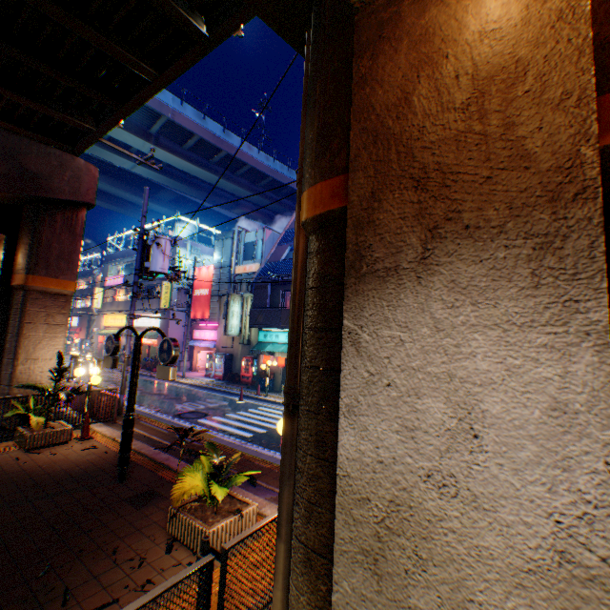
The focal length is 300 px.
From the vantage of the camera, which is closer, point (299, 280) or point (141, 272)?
point (299, 280)

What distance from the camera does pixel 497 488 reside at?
5.61ft

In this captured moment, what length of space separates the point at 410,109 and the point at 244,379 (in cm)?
2250

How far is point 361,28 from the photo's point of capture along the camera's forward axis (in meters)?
2.66

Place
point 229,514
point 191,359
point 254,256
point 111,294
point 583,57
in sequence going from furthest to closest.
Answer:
point 111,294 → point 191,359 → point 254,256 → point 229,514 → point 583,57

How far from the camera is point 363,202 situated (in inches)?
95.7

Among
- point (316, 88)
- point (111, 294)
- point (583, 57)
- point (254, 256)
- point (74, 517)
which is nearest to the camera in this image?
point (583, 57)

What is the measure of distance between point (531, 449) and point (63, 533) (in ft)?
22.2

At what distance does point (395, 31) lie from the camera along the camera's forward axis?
2.46 meters

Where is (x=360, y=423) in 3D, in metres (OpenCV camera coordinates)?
(0.40, 0.86, 2.21)

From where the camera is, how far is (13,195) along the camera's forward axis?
30.2 feet

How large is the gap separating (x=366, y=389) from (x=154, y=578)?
14.4ft

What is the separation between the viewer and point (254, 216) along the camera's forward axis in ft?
163

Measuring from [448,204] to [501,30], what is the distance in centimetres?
117

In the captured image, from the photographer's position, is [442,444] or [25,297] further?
[25,297]

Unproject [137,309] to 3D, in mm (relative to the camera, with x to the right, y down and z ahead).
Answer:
(-17533, 450, 31969)

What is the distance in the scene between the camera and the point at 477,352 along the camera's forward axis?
1849 millimetres

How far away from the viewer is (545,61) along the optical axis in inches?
72.2

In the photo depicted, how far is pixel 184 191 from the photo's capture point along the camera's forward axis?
42.0m

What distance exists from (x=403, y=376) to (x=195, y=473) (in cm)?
450

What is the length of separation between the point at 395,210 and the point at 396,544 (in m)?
2.28

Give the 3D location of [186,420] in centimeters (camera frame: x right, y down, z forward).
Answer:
(-511, 499, 1314)

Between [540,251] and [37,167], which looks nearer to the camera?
[540,251]
